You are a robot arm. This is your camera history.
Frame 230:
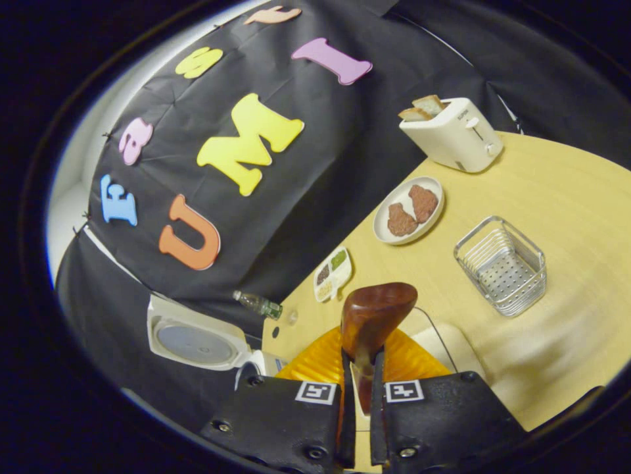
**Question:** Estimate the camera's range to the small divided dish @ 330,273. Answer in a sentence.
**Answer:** Looking through the camera, the small divided dish @ 330,273 is about 606 millimetres away.

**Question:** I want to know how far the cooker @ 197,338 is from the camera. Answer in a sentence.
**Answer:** Looking through the camera, the cooker @ 197,338 is about 359 millimetres away.

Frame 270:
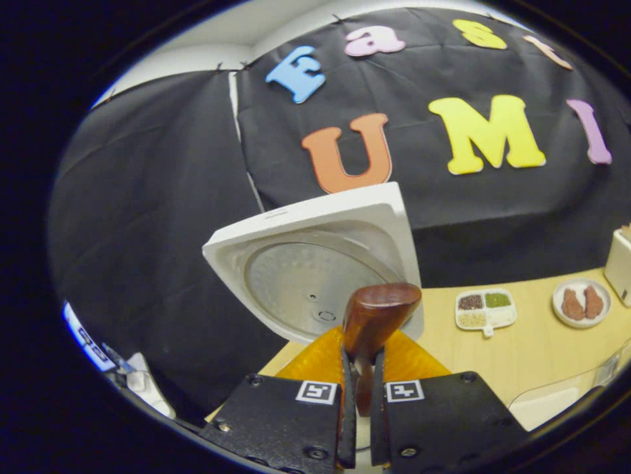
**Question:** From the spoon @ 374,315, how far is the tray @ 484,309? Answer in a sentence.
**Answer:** Going straight from the spoon @ 374,315 to the tray @ 484,309 covers 514 millimetres.

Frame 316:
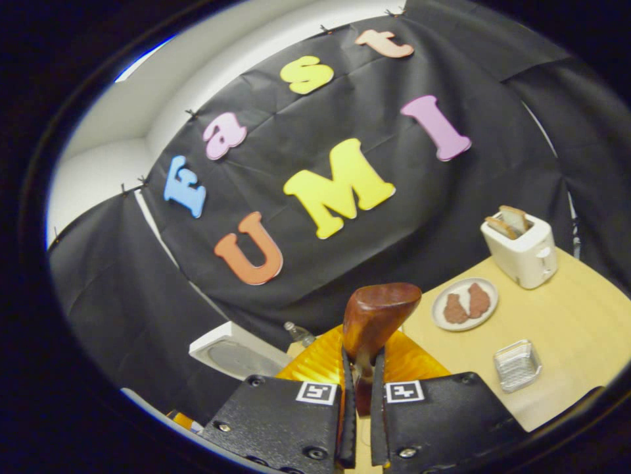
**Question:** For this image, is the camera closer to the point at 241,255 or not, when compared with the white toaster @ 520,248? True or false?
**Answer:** false

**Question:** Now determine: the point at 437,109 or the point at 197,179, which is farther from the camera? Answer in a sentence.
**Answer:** In this photo, of the point at 437,109 and the point at 197,179, the more distant one is the point at 197,179.

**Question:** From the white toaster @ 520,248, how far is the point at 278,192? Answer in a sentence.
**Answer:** The real-world distance between the white toaster @ 520,248 and the point at 278,192 is approximately 835 millimetres.

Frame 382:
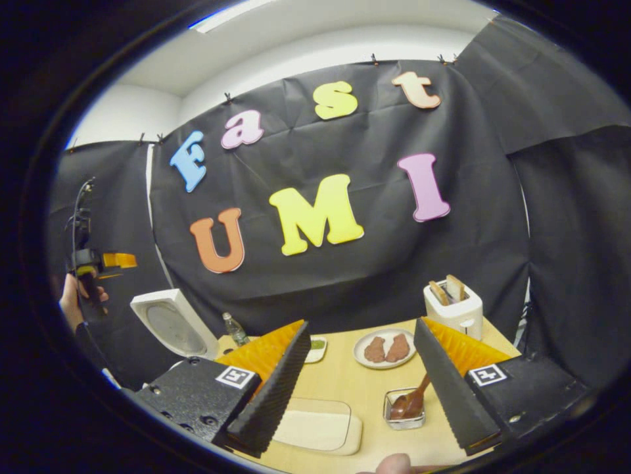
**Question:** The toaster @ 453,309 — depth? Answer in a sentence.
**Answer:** The toaster @ 453,309 sits 395 millimetres from the camera.

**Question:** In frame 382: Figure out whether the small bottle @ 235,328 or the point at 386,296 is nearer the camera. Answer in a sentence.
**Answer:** In the comparison between the point at 386,296 and the small bottle @ 235,328, the closer to the camera is the small bottle @ 235,328.

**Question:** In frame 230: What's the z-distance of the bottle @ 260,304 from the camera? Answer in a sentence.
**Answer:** The distance between the camera and the bottle @ 260,304 comes out to 618 millimetres.

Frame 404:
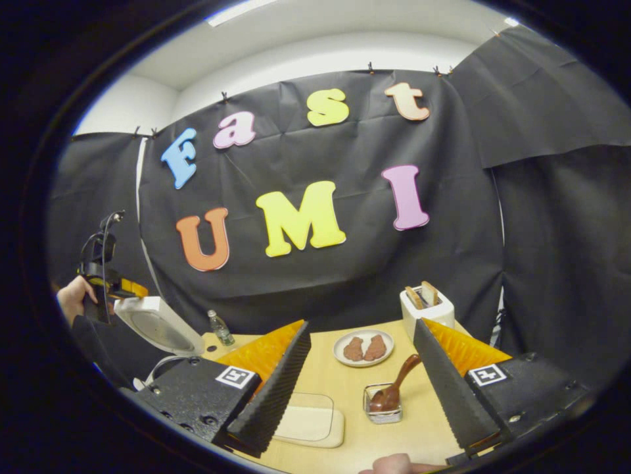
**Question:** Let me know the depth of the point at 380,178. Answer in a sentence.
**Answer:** The point at 380,178 appears at a camera distance of 846 millimetres.

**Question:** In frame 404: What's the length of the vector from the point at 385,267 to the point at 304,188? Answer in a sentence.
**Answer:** Between the point at 385,267 and the point at 304,188, the distance is 518 millimetres.

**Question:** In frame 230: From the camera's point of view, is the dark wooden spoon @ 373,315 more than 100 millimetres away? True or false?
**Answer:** false

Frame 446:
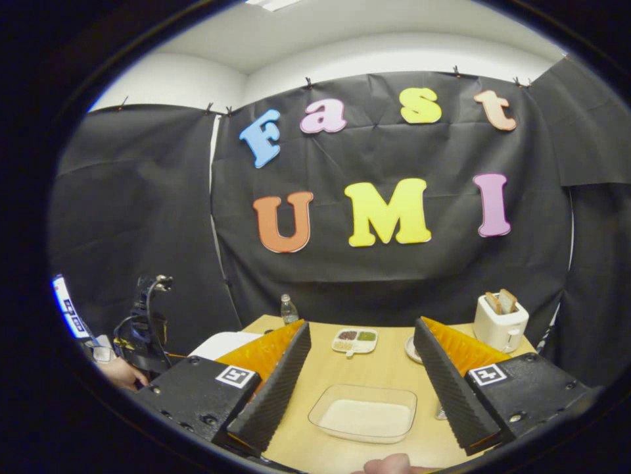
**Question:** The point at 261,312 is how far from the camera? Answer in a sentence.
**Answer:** In this image, the depth of the point at 261,312 is roughly 1113 millimetres.

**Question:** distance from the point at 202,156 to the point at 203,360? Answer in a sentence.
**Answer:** The vector from the point at 202,156 to the point at 203,360 has a length of 1188 millimetres.

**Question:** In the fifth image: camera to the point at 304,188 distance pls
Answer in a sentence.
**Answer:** Along the camera's viewing axis, the point at 304,188 is 901 millimetres out.

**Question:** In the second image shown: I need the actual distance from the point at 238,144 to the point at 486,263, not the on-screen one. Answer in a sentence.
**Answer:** A string stretched from the point at 238,144 to the point at 486,263 would measure 989 millimetres.

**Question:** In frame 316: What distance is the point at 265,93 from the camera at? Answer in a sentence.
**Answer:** Along the camera's viewing axis, the point at 265,93 is 717 millimetres out.

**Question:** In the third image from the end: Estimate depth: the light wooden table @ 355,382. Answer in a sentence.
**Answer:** The camera sees the light wooden table @ 355,382 at a depth of 433 millimetres.

